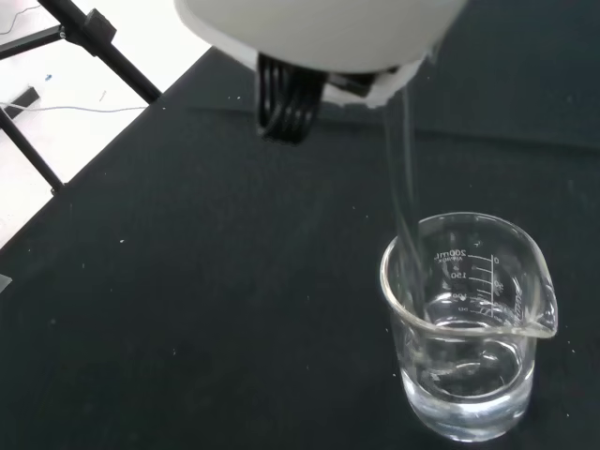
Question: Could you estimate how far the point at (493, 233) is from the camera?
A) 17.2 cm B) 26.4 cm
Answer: B

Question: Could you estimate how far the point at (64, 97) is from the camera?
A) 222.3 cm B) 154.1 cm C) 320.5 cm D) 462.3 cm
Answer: A

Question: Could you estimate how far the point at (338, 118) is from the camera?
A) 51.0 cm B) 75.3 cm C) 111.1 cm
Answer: A

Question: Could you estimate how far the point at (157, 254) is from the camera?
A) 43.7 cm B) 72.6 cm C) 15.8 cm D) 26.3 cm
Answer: A

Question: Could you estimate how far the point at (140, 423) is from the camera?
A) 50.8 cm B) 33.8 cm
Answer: B

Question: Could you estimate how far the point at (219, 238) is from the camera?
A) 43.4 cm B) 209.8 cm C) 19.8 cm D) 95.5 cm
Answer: A

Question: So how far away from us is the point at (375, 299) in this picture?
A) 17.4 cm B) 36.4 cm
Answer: B

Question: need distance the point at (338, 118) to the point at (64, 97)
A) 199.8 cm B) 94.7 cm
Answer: A

